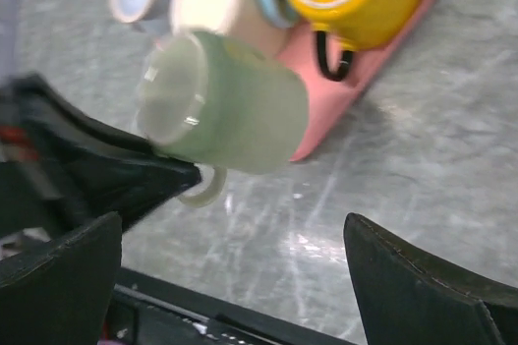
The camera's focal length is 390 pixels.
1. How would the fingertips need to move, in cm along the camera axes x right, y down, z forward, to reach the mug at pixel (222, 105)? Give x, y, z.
(-0.8, -5.8, 7.4)
